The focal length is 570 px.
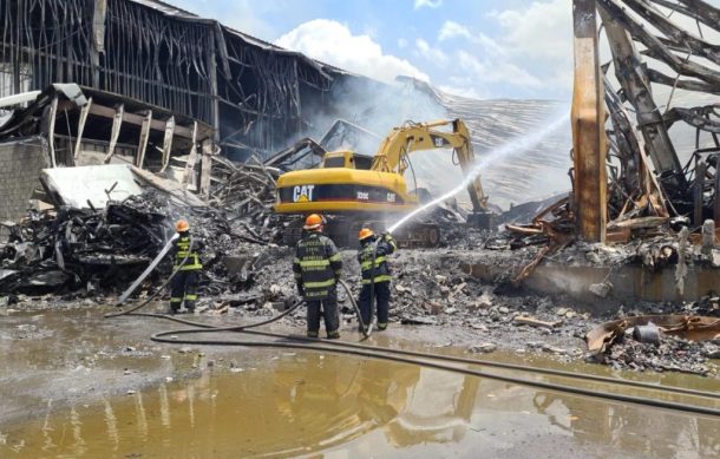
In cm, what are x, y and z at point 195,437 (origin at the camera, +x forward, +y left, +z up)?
(371, 107, -135)

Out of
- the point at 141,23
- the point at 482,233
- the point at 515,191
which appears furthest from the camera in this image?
the point at 515,191

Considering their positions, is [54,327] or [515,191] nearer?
[54,327]

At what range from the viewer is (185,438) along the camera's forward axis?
3.69m

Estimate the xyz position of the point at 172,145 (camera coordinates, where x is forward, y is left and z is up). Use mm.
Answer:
(17844, 5847, 2619)

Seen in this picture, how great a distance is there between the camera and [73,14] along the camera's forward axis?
17156 millimetres

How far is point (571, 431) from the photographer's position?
381 cm

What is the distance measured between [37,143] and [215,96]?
7.94 m

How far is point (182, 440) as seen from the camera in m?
3.65

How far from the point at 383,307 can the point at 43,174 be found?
9544mm

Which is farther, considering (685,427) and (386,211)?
(386,211)

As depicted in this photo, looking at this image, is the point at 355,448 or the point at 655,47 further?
the point at 655,47

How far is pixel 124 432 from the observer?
380cm

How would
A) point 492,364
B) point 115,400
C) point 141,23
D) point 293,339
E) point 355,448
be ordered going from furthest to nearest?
1. point 141,23
2. point 293,339
3. point 492,364
4. point 115,400
5. point 355,448

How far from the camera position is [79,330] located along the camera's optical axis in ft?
24.6

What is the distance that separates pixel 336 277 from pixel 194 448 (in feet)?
11.6

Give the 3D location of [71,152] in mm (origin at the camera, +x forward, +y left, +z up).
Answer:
(14906, 7534, 2003)

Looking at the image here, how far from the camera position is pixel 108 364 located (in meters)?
5.68

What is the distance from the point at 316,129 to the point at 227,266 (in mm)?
15265

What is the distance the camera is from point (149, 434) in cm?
376

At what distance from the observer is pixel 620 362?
5.55 meters

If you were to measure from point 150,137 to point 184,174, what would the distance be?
6.91ft

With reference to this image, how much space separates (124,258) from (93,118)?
721cm
